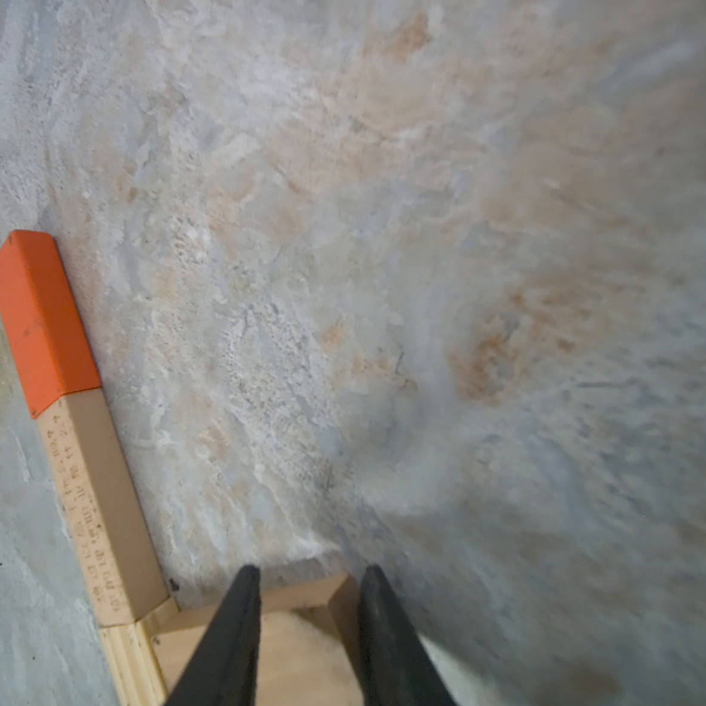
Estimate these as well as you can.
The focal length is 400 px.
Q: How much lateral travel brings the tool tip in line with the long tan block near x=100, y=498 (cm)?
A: left: 7.3
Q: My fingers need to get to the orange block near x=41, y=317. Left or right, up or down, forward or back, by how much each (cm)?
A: left: 9.8, up: 3.6, forward: 7.1
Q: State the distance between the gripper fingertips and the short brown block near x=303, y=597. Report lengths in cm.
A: 0.8
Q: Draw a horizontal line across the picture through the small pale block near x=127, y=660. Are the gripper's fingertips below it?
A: no
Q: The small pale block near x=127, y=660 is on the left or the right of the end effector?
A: left
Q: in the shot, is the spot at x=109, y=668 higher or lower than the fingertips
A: lower
